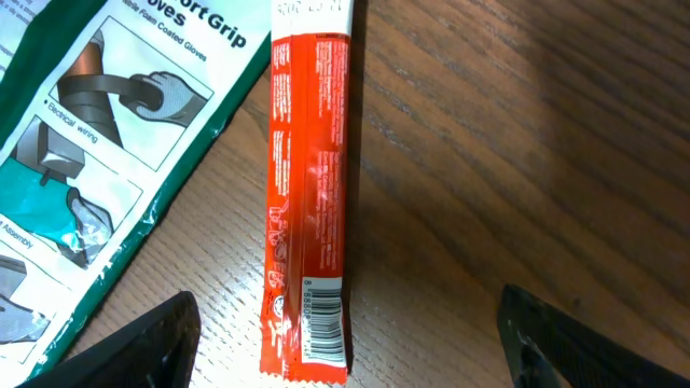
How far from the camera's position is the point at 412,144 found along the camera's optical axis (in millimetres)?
126

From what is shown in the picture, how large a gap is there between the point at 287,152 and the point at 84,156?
7.9 cm

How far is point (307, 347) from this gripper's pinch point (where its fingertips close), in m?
0.04

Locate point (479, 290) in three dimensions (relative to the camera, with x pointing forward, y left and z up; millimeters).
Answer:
(120, -47, -34)

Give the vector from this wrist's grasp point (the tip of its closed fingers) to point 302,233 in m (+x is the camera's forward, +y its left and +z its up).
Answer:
(0.025, 0.013, 0.021)

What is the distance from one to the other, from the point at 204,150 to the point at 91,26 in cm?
6.3

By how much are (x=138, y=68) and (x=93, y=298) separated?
0.299 feet

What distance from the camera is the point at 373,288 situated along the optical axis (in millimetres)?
126

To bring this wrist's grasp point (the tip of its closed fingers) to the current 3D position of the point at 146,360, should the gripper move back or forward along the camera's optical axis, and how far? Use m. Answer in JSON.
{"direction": "back", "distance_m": 0.023}

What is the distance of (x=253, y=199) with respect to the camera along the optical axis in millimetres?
135

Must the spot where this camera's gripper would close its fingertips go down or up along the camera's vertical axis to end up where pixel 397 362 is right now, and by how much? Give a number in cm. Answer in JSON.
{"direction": "down", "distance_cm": 2.6}

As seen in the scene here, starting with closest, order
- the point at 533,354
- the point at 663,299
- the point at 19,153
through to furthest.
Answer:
1. the point at 533,354
2. the point at 663,299
3. the point at 19,153

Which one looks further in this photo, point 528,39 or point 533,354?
point 528,39

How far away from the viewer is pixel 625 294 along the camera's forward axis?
0.11 metres

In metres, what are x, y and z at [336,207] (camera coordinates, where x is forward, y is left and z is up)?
(0.119, 0.002, -0.005)

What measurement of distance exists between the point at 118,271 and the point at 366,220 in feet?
0.33

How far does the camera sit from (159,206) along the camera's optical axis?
0.14 m

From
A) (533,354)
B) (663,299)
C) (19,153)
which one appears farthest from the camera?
(19,153)

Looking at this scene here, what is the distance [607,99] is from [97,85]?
0.18 m

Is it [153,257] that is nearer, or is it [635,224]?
[635,224]

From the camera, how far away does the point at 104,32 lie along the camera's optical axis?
0.13 m

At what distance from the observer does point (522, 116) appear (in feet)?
0.39

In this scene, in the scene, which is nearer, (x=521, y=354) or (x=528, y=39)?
(x=521, y=354)

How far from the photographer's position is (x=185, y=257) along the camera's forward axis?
0.14 meters

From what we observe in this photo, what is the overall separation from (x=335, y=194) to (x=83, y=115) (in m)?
0.10

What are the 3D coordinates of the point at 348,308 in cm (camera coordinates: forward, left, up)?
(12.8, -0.3, -4.2)

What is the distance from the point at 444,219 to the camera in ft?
0.40
